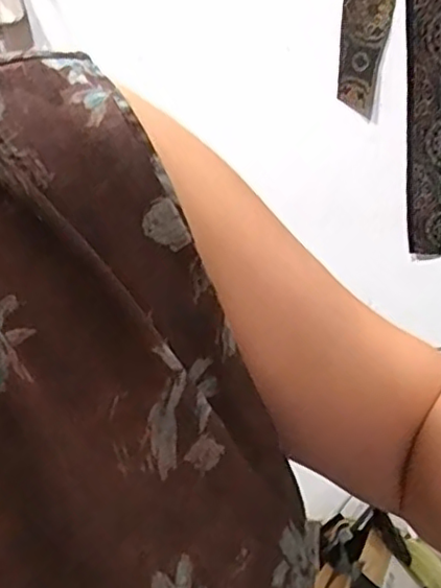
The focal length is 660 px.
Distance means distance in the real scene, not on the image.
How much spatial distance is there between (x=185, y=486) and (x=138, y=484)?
1.9 cm

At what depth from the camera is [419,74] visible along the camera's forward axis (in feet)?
2.054

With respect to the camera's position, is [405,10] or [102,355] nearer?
[102,355]

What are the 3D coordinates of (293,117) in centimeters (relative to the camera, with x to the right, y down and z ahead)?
(7.9, -19.0, 71.6)

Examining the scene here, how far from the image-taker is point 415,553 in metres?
0.894

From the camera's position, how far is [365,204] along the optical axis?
2.362 feet

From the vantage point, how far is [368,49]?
635 millimetres

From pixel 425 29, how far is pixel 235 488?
51.3cm

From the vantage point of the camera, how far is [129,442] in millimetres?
213

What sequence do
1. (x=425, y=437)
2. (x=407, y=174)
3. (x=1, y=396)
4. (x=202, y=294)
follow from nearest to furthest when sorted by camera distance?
(x=1, y=396) < (x=202, y=294) < (x=425, y=437) < (x=407, y=174)

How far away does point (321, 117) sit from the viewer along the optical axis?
0.696 meters

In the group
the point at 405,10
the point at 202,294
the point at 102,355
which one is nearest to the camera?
the point at 102,355

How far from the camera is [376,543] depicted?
900mm

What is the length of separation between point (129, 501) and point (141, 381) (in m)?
0.038

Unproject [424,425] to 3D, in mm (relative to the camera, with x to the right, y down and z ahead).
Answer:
(97, 62, 305)

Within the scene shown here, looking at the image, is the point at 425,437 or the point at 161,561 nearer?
the point at 161,561

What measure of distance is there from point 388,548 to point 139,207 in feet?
2.692

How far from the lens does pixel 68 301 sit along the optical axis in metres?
0.202

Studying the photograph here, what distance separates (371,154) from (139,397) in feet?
1.761

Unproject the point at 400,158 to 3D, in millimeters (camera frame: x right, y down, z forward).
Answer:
(184, -138, 672)

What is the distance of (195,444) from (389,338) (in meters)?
0.138

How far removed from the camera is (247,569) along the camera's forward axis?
0.779 feet

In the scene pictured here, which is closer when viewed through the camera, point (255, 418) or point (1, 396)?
point (1, 396)
